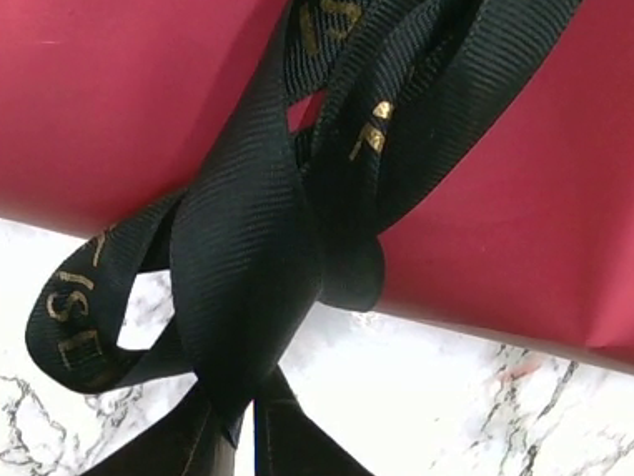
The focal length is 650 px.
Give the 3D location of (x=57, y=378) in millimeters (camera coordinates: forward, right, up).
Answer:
(116, -48, -26)

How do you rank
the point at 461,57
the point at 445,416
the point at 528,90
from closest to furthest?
the point at 461,57, the point at 528,90, the point at 445,416

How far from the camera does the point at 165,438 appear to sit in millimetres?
93

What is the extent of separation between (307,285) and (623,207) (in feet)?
0.22

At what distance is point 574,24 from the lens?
12.0 centimetres

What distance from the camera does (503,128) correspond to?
12.1 centimetres

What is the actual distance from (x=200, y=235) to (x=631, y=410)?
0.540 feet

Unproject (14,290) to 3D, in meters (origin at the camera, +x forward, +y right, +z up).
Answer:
(0.181, -0.087, -0.015)

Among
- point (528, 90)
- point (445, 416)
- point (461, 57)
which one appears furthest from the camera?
point (445, 416)

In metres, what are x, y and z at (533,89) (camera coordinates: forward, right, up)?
(0.120, 0.038, 0.026)

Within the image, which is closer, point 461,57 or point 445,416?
point 461,57

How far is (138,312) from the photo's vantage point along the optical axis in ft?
0.60

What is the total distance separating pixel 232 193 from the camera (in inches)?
3.89

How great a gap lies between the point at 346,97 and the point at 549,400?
0.14 meters

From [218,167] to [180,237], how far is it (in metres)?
0.01

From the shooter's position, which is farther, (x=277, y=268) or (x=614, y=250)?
(x=614, y=250)

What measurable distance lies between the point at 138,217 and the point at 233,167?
0.02 m

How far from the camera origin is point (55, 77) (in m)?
0.10

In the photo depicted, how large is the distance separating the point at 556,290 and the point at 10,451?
0.547 ft

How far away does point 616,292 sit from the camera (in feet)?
0.46

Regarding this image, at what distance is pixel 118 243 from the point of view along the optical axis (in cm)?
11.1

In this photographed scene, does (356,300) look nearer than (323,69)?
No

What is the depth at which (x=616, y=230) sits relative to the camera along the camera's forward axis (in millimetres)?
134
